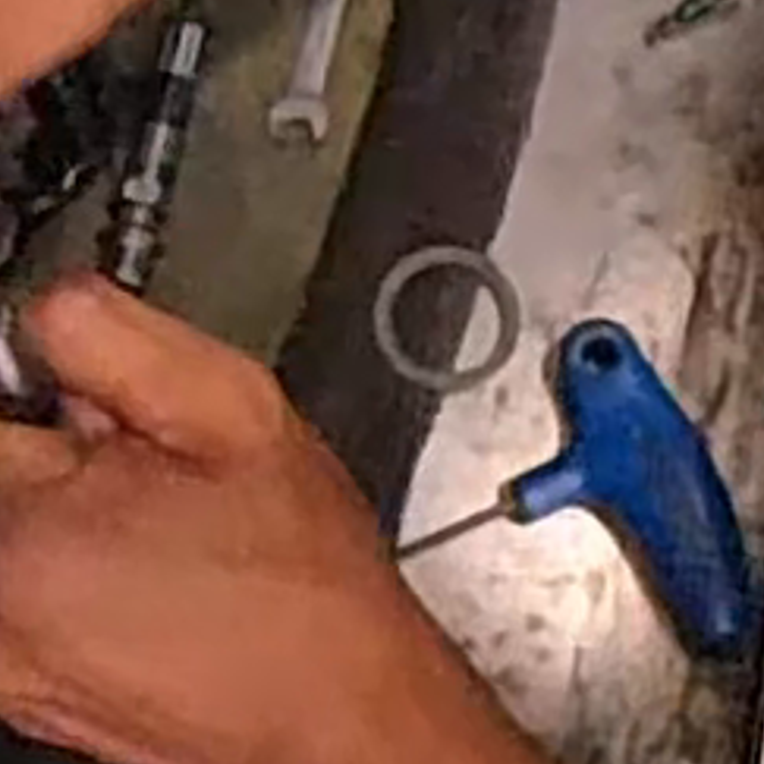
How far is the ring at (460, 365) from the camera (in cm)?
52.9
